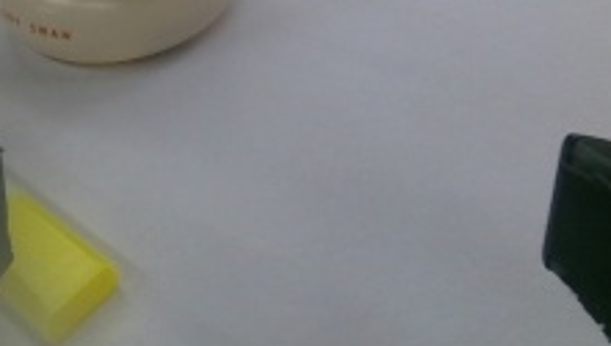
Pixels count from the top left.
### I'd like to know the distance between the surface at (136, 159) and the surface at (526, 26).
16.0 centimeters.

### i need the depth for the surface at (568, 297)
16.3 centimeters.

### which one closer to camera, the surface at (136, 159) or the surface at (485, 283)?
The surface at (485, 283).

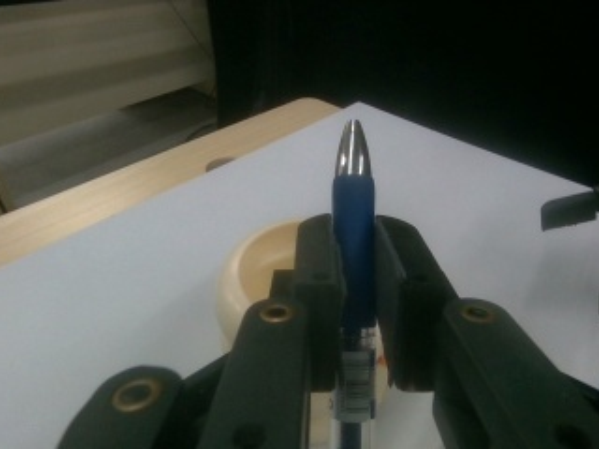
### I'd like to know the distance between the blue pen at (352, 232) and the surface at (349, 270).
0.9 centimeters.

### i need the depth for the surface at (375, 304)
9.0 centimeters.

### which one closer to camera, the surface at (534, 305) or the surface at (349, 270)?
The surface at (349, 270).

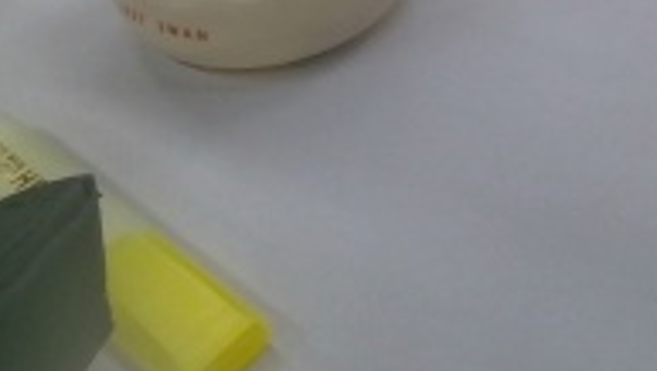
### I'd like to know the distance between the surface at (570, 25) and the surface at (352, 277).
11.8 centimeters.

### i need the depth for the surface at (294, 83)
23.0 centimeters.

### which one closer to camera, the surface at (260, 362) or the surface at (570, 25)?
The surface at (260, 362).

